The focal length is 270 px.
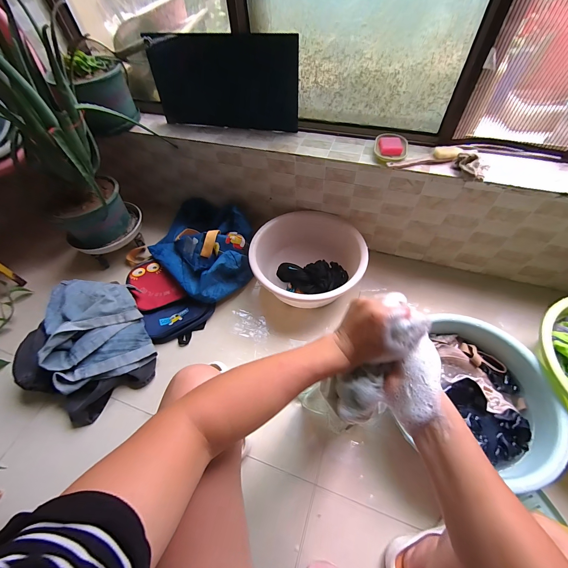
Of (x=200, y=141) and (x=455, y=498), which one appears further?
(x=200, y=141)

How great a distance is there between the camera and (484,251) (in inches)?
35.97

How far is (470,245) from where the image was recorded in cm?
90.9

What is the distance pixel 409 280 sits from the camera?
1.049 metres

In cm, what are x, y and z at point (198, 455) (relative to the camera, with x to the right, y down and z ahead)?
(-8.5, 16.9, 27.0)

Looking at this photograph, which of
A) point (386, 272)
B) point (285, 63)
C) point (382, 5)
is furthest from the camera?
point (386, 272)

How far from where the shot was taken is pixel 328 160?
0.857 m

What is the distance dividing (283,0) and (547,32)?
1.137 m

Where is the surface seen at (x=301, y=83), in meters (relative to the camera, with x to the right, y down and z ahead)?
(0.055, -0.639, 0.871)

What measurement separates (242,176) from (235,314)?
515 mm

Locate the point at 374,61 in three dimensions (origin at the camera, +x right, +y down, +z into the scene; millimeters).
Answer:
(254, -622, 764)

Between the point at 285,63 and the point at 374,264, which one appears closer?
the point at 285,63

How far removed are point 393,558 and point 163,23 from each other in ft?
5.121

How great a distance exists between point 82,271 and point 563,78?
2.085m

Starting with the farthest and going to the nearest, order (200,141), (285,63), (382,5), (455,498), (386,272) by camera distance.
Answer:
(386,272) → (200,141) → (285,63) → (382,5) → (455,498)

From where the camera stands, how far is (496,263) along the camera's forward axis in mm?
929

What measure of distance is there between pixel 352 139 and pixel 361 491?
3.244 feet

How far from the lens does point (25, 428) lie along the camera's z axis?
30.24 inches

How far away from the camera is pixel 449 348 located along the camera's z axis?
0.739m

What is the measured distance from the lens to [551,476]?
1.767ft

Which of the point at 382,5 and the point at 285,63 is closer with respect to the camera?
the point at 382,5

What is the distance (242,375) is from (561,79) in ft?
5.608

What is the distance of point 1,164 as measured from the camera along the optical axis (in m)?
0.910
